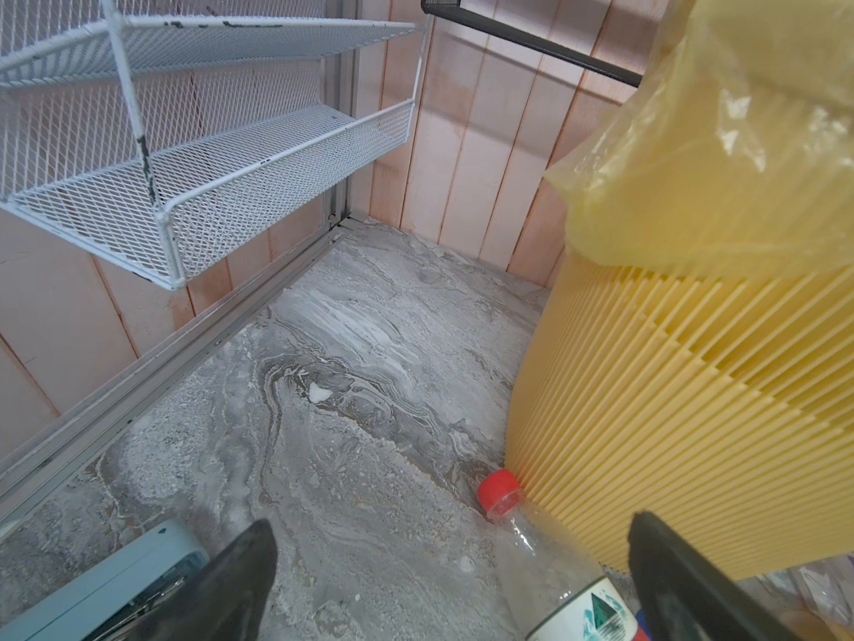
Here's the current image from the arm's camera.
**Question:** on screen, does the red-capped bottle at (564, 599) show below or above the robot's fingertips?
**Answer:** below

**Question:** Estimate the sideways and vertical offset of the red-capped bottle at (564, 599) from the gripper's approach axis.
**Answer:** 6.7 cm right, 13.6 cm down

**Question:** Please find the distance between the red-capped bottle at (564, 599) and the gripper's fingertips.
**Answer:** 16.2 cm

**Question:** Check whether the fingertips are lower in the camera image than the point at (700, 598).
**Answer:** no

